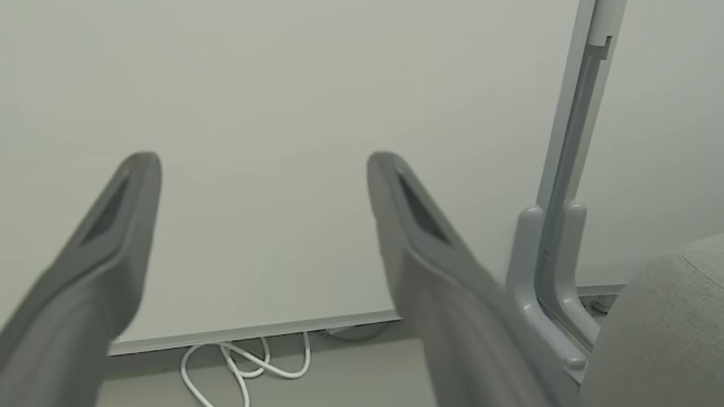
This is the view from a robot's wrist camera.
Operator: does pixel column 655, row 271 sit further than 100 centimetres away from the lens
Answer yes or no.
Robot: No
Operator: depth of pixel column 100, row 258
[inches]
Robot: Its depth is about 3.0 inches.
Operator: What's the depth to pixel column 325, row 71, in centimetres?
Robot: Its depth is about 67.5 centimetres.
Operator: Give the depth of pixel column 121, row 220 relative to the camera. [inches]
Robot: Around 3.3 inches.
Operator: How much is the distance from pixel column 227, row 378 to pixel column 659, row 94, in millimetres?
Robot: ~777 millimetres
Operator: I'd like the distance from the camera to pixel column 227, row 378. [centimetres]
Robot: 82.4 centimetres or so.
